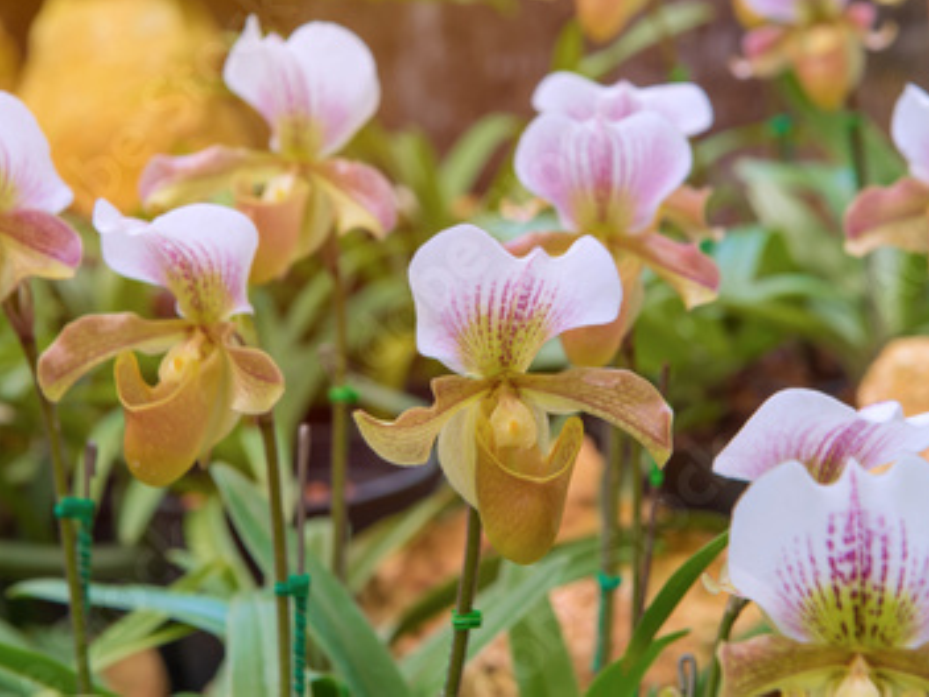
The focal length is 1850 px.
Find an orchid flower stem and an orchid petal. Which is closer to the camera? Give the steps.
Orchid flower stem: at (339, 415), depth ≈ 64.2 cm
Orchid petal: at (861, 553), depth ≈ 42.4 cm
Depths: 42.4 < 64.2
Answer: orchid petal
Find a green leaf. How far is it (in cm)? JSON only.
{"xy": [138, 600], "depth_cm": 68.0}
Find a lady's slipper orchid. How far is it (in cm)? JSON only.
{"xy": [502, 389], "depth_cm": 48.0}
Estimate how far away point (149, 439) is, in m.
0.497
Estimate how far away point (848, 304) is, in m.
1.011
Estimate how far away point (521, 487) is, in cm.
46.9
